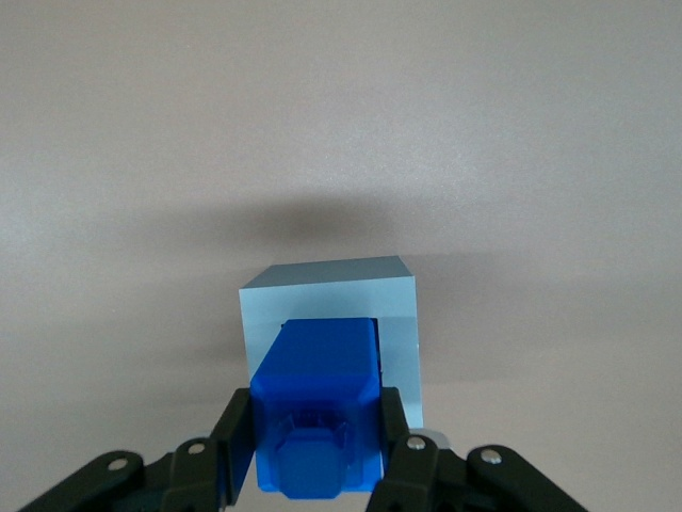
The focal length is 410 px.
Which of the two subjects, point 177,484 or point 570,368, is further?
point 570,368

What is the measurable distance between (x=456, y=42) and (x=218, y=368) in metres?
0.283

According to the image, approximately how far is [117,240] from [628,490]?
0.420m

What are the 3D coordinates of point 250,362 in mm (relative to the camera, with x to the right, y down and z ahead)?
(-50, 56, 216)

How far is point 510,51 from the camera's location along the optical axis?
27.1cm

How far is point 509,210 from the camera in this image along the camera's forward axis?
284 millimetres

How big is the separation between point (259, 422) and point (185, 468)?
46 millimetres

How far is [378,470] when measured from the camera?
14.5 centimetres

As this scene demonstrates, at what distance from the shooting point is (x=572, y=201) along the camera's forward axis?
0.282 metres

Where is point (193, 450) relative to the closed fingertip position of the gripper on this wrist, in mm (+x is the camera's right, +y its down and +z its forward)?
(-30, -3, -49)

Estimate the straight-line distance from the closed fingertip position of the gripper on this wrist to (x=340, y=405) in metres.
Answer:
0.016

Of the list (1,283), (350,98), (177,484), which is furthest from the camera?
(1,283)

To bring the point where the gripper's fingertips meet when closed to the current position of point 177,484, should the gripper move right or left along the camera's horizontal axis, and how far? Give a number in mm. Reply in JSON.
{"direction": "left", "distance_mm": 28}

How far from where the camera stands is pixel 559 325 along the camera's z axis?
29.3cm

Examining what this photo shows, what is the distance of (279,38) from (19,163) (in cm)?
20.3

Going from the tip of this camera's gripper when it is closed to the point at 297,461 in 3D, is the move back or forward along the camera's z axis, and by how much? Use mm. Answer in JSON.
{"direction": "back", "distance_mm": 24}

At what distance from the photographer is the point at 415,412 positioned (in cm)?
22.0

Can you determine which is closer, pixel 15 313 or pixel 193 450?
pixel 193 450

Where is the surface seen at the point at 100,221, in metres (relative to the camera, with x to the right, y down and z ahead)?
(-0.175, -0.025, 0.291)

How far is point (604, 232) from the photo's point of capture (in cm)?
28.4

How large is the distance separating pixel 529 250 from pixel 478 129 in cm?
9.1

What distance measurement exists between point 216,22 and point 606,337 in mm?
350

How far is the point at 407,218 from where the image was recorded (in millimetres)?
286

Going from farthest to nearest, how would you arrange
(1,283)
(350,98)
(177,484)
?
(1,283) > (350,98) > (177,484)

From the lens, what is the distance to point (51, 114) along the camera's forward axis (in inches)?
11.14

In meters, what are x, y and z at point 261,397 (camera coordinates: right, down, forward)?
(-0.029, 0.049, 0.142)
